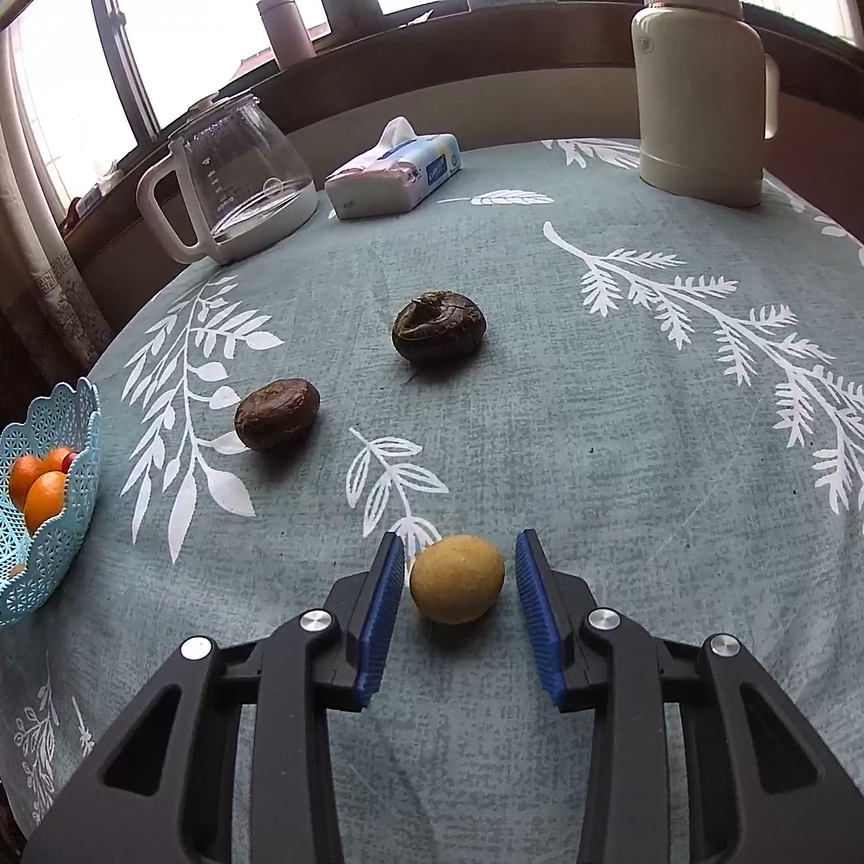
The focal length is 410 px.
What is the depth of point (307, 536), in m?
0.148
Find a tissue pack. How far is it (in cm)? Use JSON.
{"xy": [405, 166], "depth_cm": 31.2}
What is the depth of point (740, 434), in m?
0.130
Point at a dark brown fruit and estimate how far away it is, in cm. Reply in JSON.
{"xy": [276, 415], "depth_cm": 16.3}
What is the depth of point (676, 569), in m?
0.110
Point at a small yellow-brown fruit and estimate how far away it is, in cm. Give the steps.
Position in the image: (457, 577)
Edges: (410, 579), (503, 579)
Apparent size = 503 − 410 = 93 px
Real size ≈ 2.6 cm
Distance from the camera = focal length × real size / apparent size = 410 × 2.6 / 93 = 11.5 cm
